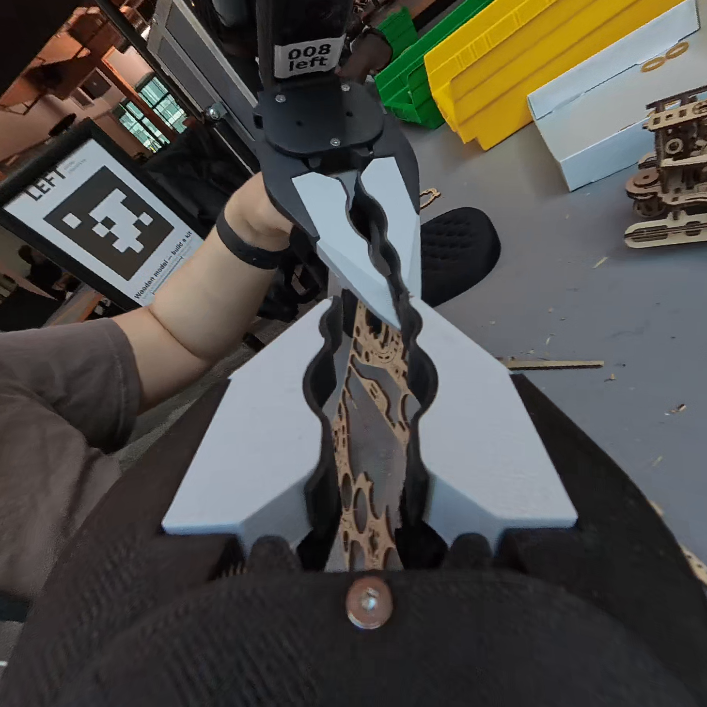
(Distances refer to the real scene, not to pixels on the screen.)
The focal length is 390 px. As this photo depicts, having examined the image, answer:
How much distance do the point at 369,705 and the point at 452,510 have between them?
0.031 m

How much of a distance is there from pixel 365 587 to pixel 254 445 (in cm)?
3.5

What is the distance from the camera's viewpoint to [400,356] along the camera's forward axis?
0.216 meters

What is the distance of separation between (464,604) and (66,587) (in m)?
0.056

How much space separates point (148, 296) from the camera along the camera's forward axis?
761 millimetres

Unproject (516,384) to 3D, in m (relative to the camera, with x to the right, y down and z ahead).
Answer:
(0.039, 0.007, 0.090)

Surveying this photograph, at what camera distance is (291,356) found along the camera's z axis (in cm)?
10.3

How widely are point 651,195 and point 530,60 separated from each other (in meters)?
0.275

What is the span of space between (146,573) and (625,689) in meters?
0.063

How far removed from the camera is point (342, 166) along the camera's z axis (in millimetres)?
234

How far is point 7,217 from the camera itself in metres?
0.617

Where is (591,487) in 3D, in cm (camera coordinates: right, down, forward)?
(4.2, 2.3, 6.8)

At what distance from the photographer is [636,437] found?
0.651 feet

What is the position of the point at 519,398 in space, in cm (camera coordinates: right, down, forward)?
(3.8, 1.0, 8.6)

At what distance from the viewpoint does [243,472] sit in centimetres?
7.4

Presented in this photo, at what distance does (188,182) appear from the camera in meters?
1.194

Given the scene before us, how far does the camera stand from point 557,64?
1.349ft
